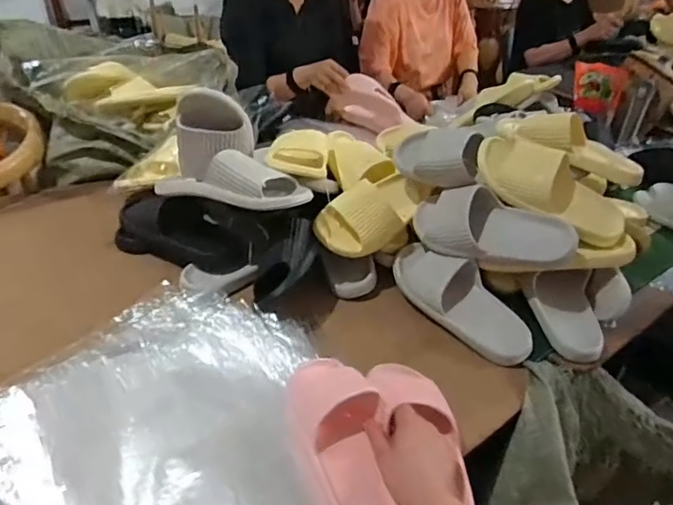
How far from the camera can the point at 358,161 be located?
925 millimetres

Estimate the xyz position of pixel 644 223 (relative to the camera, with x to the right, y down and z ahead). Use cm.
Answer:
(74.4, -6.9, 116.8)

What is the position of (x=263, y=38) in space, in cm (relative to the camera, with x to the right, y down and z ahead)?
(-20.5, -61.7, 149.8)

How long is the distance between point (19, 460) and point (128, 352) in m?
0.166

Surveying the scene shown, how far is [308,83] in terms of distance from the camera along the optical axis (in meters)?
1.402

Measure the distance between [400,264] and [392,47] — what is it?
121.4 cm

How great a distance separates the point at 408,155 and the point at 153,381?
521 millimetres

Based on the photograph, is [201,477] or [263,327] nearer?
[201,477]

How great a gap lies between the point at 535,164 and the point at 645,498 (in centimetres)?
70.0

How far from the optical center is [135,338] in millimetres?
716

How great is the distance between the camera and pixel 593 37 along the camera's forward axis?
219.4cm

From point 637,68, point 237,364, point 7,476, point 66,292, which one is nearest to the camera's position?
point 7,476

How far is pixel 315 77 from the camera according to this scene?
1.369 meters

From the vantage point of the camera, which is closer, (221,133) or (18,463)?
(18,463)

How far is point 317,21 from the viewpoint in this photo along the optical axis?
1621mm

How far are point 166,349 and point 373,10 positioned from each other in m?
1.495

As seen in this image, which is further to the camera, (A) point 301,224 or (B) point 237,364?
(A) point 301,224

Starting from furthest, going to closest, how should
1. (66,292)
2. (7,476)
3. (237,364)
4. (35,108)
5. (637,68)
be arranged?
(637,68) → (35,108) → (66,292) → (237,364) → (7,476)

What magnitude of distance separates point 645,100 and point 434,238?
109.9 centimetres

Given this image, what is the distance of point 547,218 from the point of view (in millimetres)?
756

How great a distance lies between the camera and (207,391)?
64.6cm

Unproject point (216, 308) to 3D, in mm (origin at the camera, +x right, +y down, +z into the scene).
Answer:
(-171, 81, 760)

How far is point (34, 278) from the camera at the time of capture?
0.744 meters
